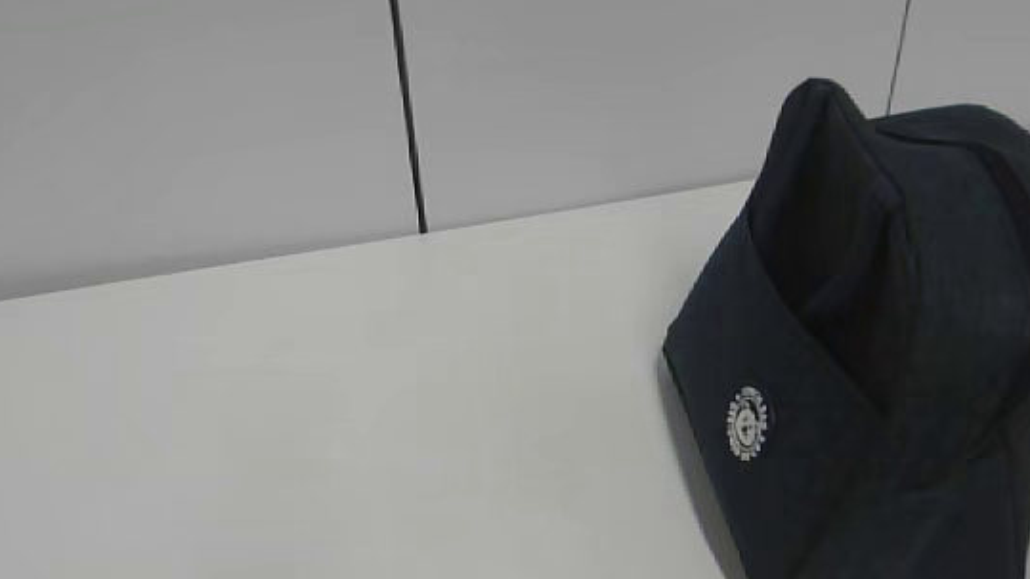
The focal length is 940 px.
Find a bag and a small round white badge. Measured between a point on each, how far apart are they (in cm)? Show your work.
Bag: at (923, 279), depth ≈ 35.0 cm
Small round white badge: at (750, 409), depth ≈ 44.0 cm
Offset in the image plane ≈ 6.6 cm
Depth offset = 44.0 - 35.0 = 9.0 cm
Distance = sqrt(offset in the image plane^2 + depth offset^2) = sqrt(6.6^2 + 9.0^2) = 11.2 cm
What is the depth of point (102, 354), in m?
0.60
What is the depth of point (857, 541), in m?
0.39
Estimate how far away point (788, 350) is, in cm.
41.5
